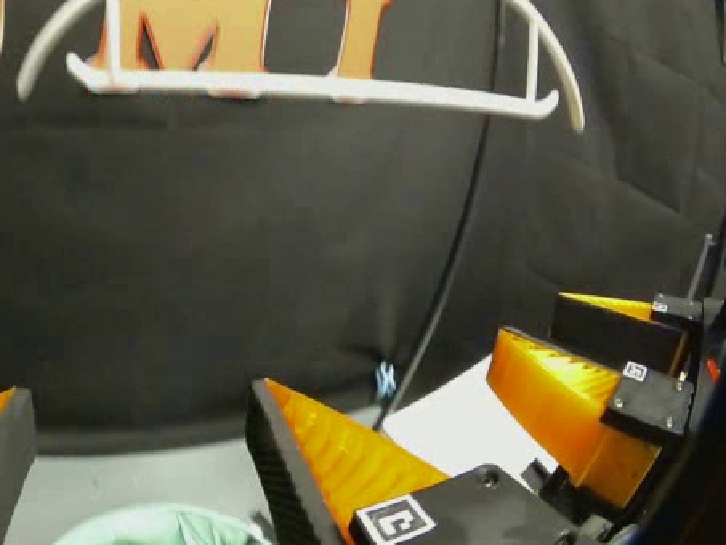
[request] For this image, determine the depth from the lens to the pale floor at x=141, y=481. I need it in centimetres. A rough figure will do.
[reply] Approximately 113 cm
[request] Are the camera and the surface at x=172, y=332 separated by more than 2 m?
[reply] No
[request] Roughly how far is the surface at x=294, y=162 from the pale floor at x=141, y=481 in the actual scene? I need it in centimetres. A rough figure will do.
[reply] Approximately 96 cm
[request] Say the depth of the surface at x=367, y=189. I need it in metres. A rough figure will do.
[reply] Approximately 1.11 m
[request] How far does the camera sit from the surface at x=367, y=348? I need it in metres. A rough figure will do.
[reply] Approximately 1.47 m
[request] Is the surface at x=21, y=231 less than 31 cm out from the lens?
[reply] No
